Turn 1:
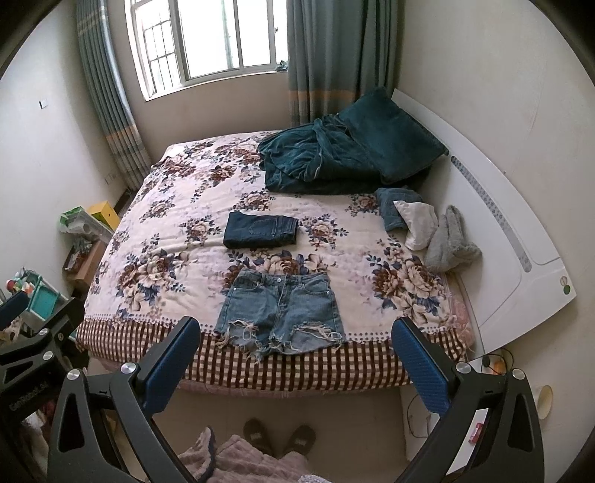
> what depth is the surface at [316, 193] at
114.9 centimeters
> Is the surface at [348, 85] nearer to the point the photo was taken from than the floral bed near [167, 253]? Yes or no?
No
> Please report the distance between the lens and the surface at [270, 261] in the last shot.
91.7 centimeters
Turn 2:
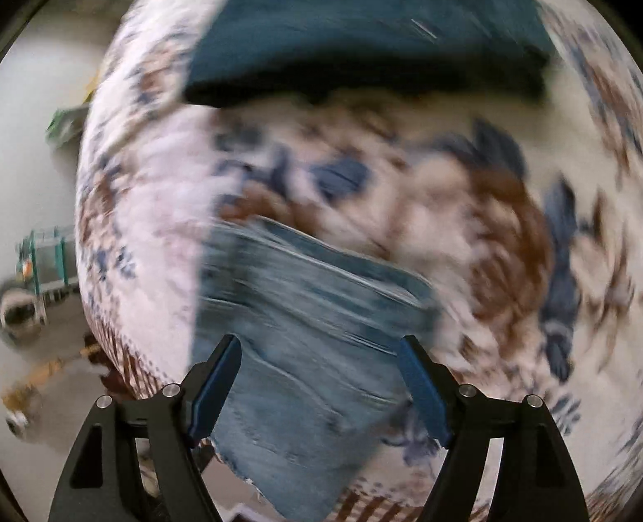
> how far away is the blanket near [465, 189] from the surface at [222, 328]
27.4 centimeters
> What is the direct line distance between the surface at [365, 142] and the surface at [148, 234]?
31.3 centimeters
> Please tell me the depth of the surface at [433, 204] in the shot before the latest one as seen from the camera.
109.0 centimeters
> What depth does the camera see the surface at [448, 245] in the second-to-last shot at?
80.0 centimeters
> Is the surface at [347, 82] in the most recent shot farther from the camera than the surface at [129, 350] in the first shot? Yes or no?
No
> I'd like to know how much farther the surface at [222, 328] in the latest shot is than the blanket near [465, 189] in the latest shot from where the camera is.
10.8 centimeters
